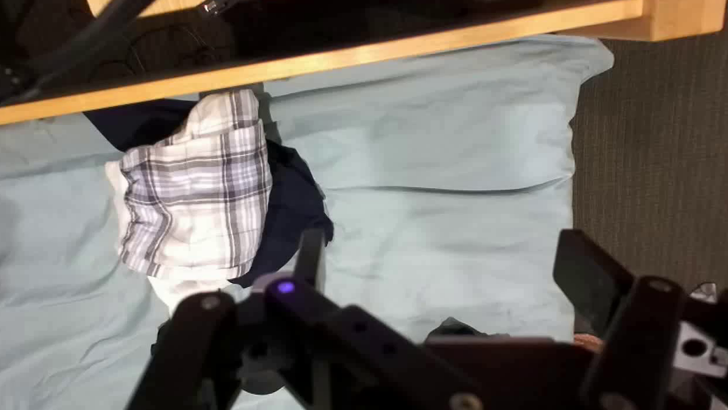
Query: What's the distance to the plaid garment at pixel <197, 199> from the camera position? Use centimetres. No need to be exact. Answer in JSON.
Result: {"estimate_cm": 55}
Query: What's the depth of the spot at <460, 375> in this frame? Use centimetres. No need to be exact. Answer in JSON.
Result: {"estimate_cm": 8}
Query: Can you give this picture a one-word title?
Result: Laundry
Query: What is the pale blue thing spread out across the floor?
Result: A fabric sheet
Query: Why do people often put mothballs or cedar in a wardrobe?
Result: They help keep away moths, whose larvae can eat holes in clothes.
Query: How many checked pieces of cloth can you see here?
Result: There is one checked piece of cloth.
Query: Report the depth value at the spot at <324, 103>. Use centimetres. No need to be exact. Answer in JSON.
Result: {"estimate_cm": 62}
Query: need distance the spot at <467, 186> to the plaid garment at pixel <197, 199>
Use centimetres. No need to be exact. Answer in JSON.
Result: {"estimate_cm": 39}
